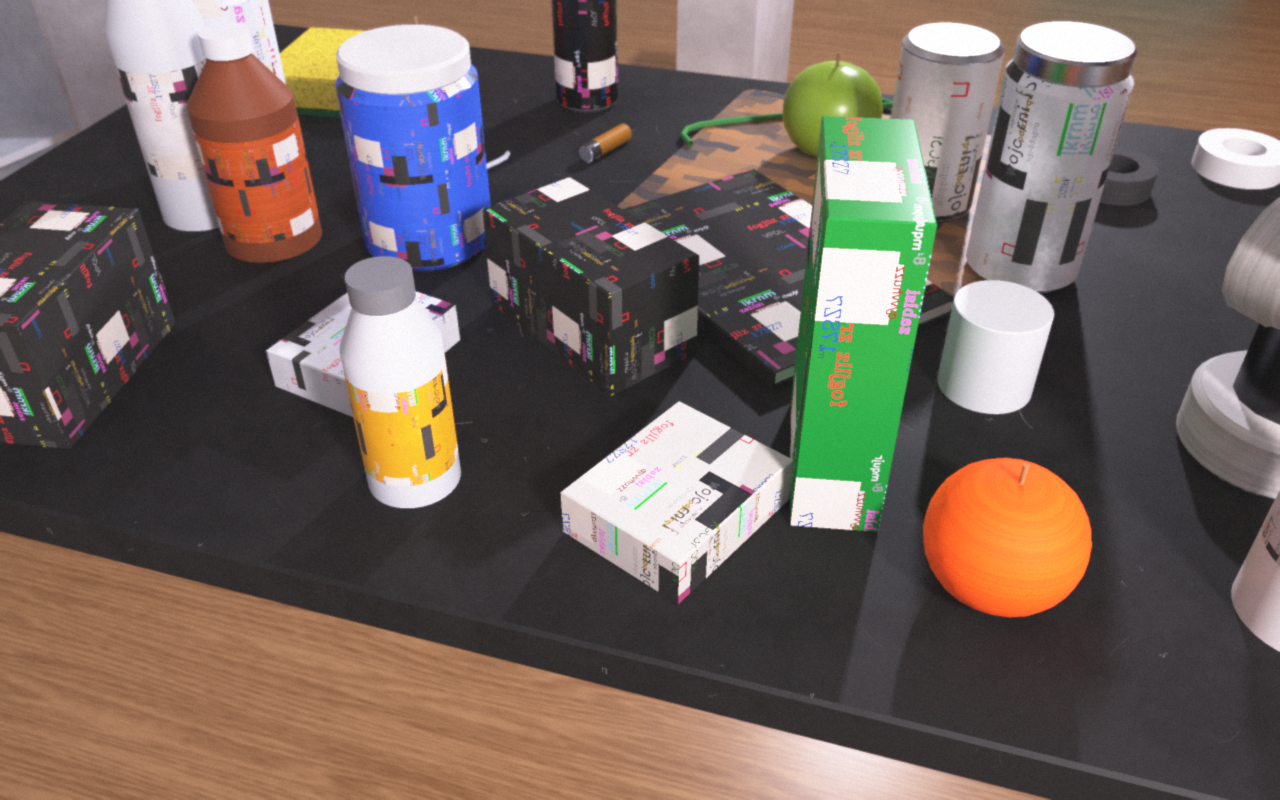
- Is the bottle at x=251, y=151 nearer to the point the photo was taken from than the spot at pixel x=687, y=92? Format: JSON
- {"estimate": true}
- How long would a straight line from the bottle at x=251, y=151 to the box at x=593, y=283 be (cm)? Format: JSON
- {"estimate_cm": 26.1}
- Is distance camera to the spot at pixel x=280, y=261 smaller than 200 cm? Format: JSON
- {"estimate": true}
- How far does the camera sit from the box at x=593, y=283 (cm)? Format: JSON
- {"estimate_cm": 58.4}
